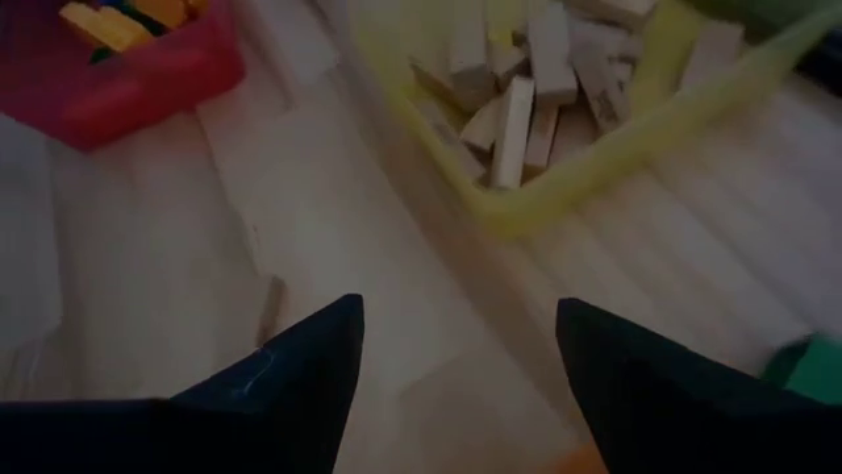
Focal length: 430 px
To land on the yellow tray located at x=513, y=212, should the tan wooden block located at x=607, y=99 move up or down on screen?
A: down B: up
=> A
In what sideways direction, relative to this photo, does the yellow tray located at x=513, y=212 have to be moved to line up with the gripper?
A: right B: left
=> B
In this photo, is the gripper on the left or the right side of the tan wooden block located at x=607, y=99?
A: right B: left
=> B
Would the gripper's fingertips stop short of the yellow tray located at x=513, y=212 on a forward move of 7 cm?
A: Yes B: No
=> A
